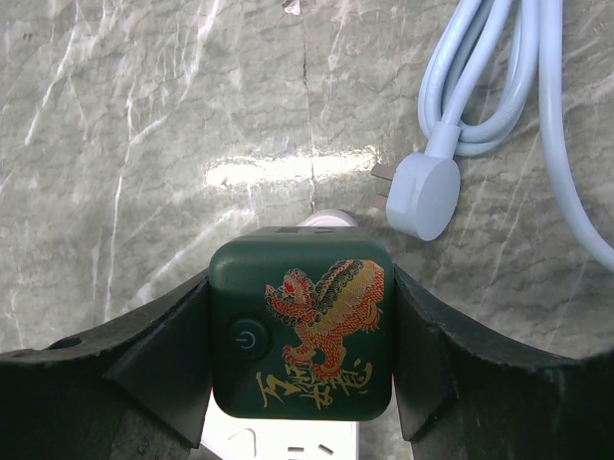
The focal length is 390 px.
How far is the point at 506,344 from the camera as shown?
76mm

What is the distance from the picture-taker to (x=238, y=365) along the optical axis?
11.8cm

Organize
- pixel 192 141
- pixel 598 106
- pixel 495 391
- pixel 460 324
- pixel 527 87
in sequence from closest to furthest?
1. pixel 495 391
2. pixel 460 324
3. pixel 527 87
4. pixel 598 106
5. pixel 192 141

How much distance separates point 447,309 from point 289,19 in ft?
0.555

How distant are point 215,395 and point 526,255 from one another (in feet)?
0.481

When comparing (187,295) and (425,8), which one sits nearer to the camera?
(187,295)

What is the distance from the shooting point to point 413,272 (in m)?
0.193

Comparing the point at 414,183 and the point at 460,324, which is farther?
the point at 414,183

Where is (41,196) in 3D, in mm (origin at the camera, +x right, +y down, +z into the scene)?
(-175, -22, 260)

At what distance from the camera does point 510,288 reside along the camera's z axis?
181 millimetres

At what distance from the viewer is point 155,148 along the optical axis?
23.0cm

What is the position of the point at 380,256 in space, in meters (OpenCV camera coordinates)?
(0.021, 0.008, 0.113)

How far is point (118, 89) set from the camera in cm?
23.4

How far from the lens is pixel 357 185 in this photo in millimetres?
197

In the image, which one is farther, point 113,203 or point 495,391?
point 113,203

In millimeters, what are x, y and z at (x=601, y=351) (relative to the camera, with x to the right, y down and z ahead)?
(133, 55, 172)

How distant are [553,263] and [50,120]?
0.300 meters

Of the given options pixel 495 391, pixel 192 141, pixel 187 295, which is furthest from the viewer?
pixel 192 141

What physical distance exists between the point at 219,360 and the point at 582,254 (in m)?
0.161

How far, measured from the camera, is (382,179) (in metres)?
0.193

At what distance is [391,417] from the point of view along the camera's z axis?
0.205m

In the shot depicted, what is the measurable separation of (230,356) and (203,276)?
1.11 inches

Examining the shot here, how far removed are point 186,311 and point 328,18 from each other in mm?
160
